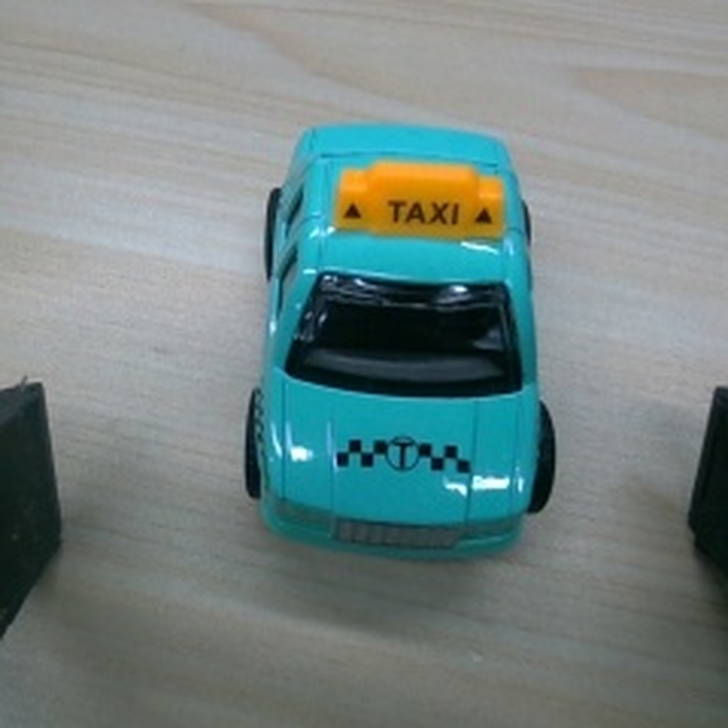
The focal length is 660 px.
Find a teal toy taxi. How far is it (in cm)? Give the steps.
Location: (401, 447)
Edges: (269, 329), (535, 351)
Size in pixels = sqrt((535 - 269)**2 + (351 - 329)**2) = 267 px
Actual size ~ 3.3 cm
Depth = focal length * actual size / size in pixels = 660 * 3.3 / 267 = 8.2 cm
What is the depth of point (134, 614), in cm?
9.3
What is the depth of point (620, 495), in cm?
10.1
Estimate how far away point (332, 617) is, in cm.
9.3
